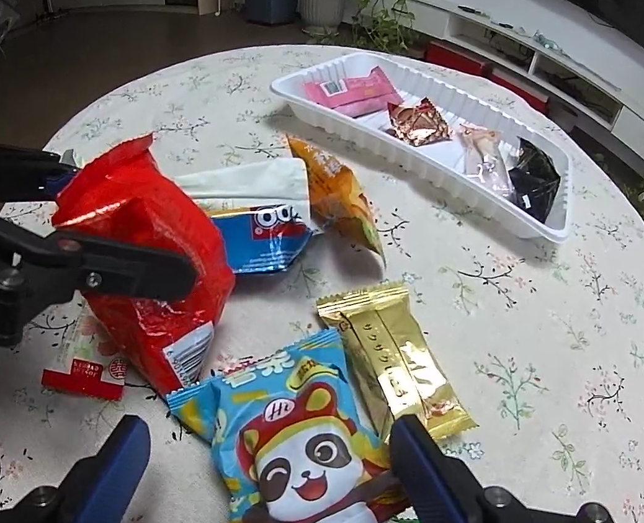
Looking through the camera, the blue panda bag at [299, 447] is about 4 inches away.
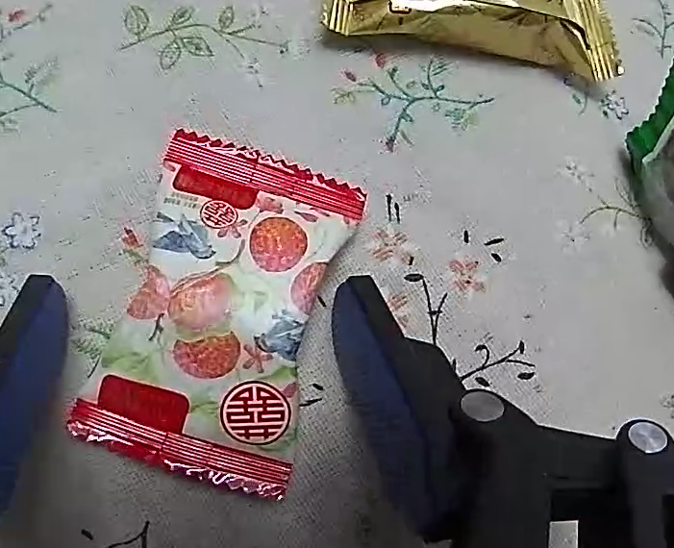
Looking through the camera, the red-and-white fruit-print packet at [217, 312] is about 6 inches away.
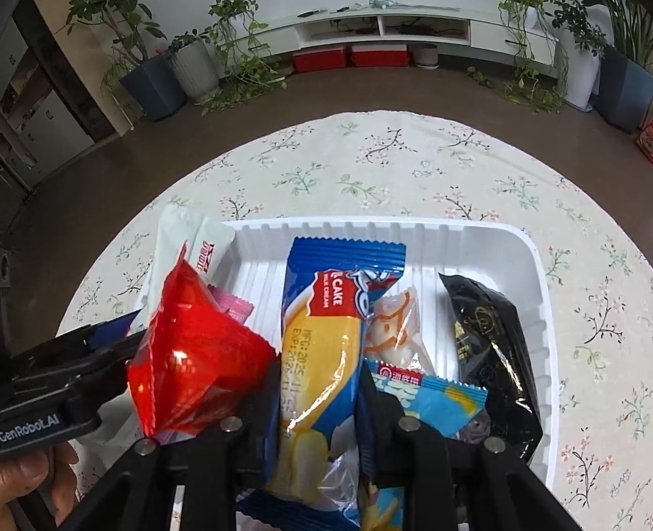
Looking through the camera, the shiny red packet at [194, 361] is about 4 inches away.
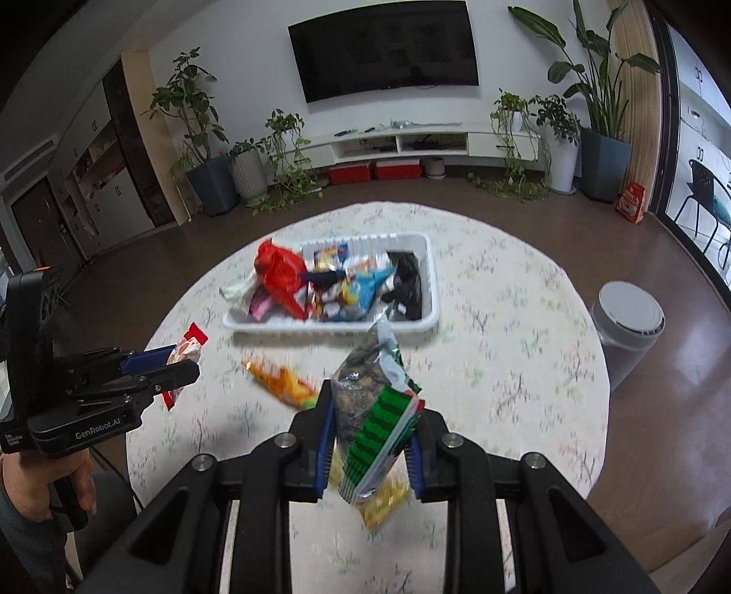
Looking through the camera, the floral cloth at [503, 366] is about 10 inches away.
